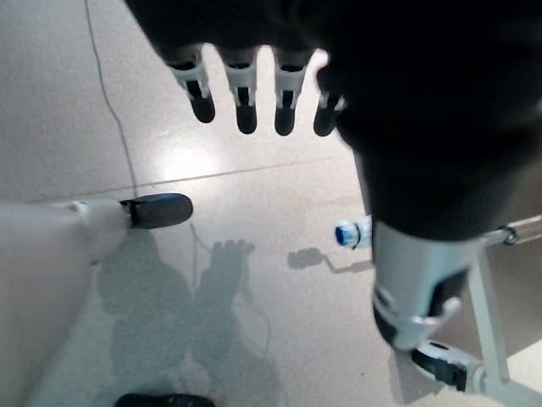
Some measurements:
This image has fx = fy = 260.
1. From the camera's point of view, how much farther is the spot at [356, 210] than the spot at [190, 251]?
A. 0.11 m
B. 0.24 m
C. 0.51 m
A. 0.11 m
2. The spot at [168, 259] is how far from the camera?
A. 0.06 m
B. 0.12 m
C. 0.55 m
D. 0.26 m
C. 0.55 m
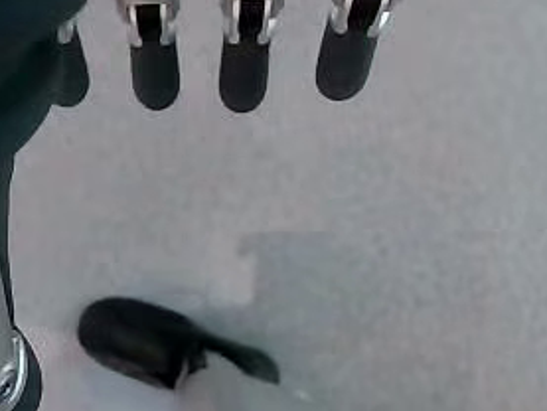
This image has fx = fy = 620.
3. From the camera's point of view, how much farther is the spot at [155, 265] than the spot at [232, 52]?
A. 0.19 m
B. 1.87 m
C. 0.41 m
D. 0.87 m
C. 0.41 m
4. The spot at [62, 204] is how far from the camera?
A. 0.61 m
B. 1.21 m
A. 0.61 m
